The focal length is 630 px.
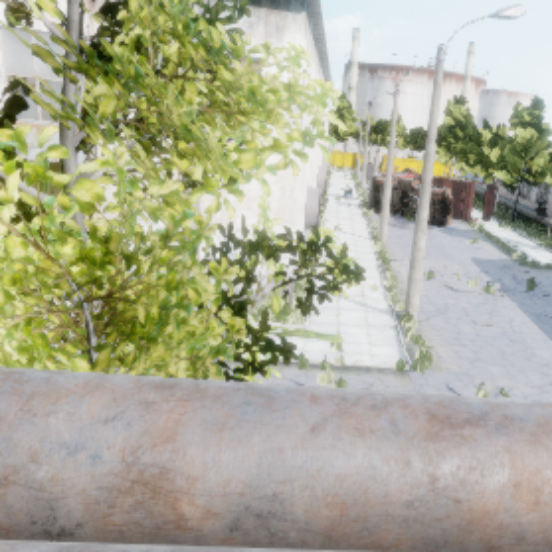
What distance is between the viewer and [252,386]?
2.20 meters

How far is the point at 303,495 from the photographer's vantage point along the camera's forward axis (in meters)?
1.92

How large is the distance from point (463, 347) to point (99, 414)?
19.0m

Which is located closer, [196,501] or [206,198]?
[196,501]

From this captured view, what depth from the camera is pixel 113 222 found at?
193 inches

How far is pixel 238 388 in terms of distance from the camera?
2.16 metres

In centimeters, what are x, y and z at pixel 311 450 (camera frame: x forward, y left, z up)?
(195, -12, -55)

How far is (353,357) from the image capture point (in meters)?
18.4

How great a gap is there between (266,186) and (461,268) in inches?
1115

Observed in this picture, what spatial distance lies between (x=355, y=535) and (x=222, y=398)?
621 millimetres

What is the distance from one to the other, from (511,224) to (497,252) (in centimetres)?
1365

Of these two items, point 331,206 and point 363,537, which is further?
point 331,206

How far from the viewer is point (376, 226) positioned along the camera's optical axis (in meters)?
44.9

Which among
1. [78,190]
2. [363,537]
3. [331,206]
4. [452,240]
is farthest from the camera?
[331,206]

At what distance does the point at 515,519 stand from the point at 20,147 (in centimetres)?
315

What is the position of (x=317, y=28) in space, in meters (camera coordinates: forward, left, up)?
(27.98, -2.01, 9.91)

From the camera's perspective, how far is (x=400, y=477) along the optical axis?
190cm

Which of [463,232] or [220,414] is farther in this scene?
[463,232]

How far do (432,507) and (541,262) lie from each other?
3754 centimetres

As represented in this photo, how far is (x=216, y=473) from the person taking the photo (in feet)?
6.39

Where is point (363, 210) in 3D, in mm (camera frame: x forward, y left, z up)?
(52545, -7383, 5126)

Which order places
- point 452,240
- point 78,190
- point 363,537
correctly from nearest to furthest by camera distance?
point 363,537 < point 78,190 < point 452,240

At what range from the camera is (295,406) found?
81.4 inches
